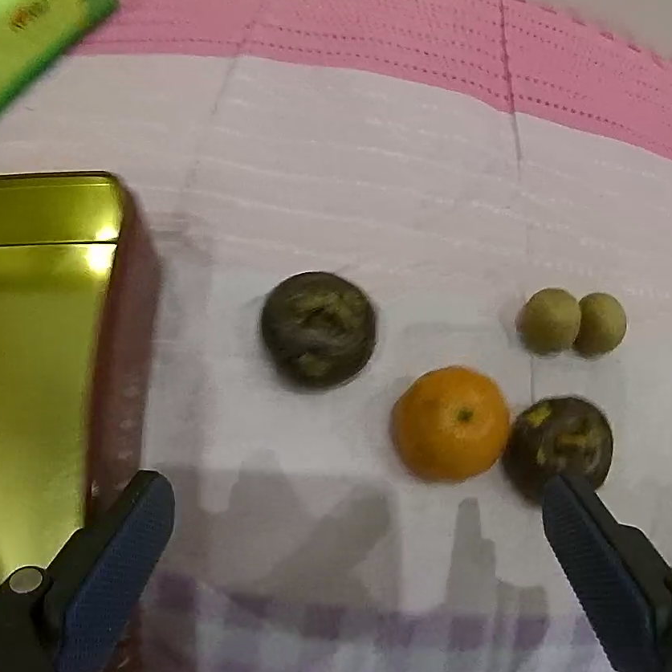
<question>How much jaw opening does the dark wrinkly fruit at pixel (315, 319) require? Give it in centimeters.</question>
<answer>Approximately 3.8 centimeters.</answer>
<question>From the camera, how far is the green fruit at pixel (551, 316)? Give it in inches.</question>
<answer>Approximately 7.0 inches.</answer>
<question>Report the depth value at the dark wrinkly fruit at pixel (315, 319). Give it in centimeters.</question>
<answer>Approximately 16.0 centimeters.</answer>
